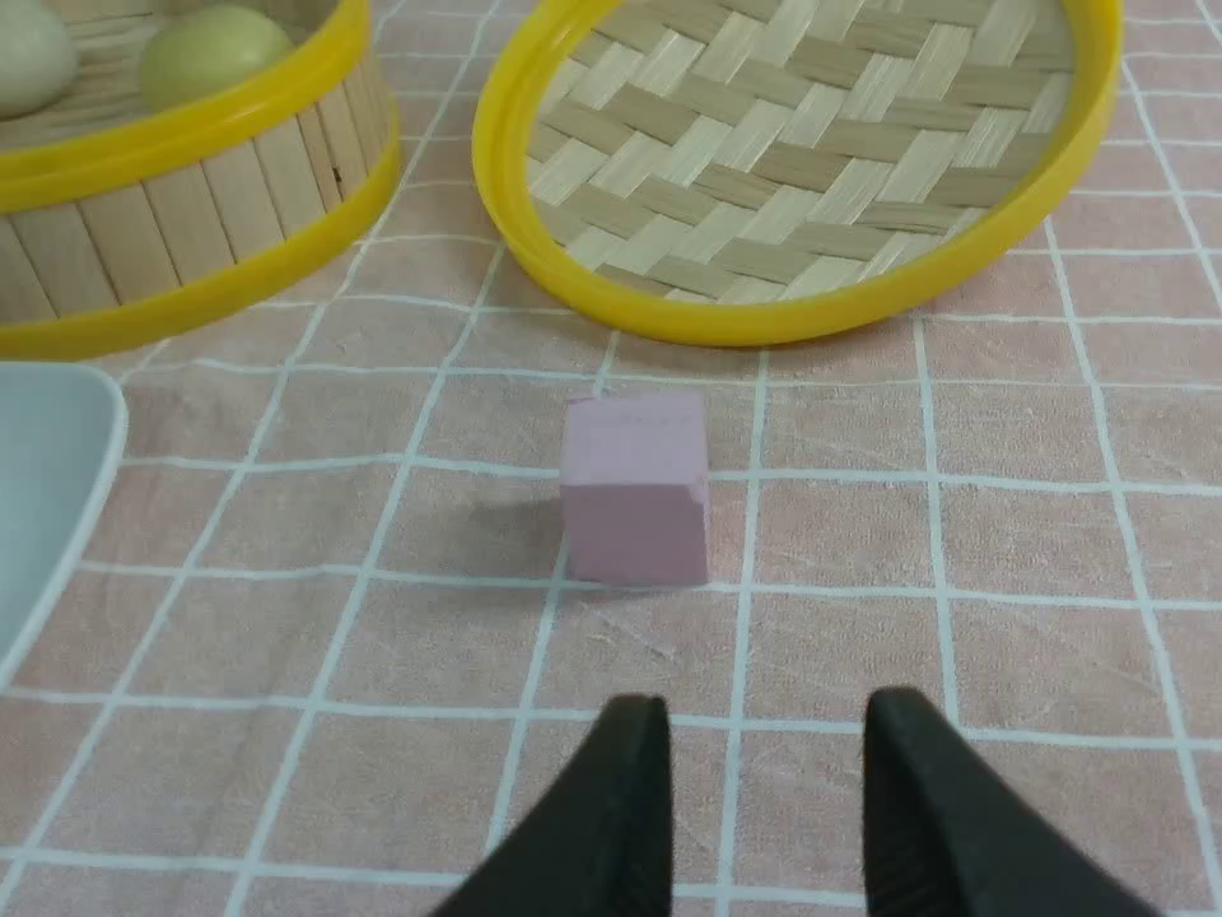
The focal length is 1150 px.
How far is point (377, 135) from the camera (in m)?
0.432
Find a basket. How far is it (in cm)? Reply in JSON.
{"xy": [763, 163], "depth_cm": 42.6}
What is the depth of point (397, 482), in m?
0.330
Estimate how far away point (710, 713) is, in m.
0.268
